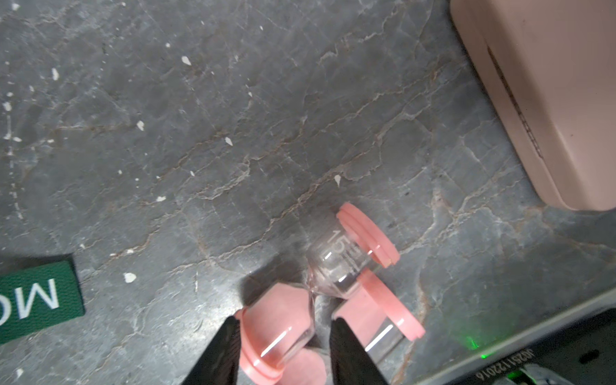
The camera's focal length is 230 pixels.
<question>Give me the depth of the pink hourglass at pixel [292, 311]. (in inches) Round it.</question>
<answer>I'd say 5 inches.</answer>
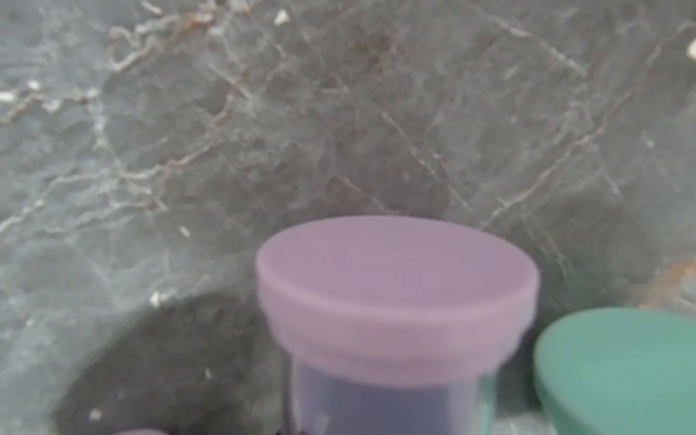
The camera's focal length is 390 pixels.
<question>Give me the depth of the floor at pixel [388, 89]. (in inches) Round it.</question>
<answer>I'd say 3 inches.</answer>
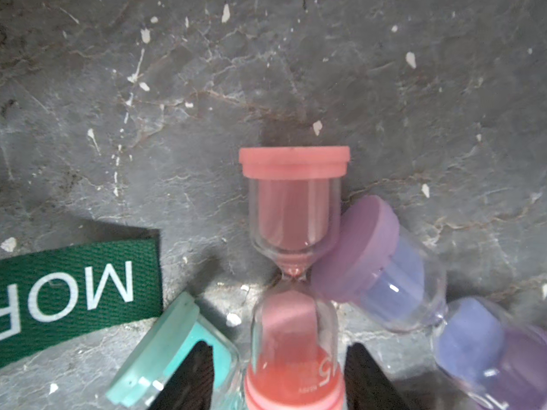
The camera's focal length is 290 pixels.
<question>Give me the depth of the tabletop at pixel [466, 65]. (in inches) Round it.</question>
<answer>I'd say 5 inches.</answer>
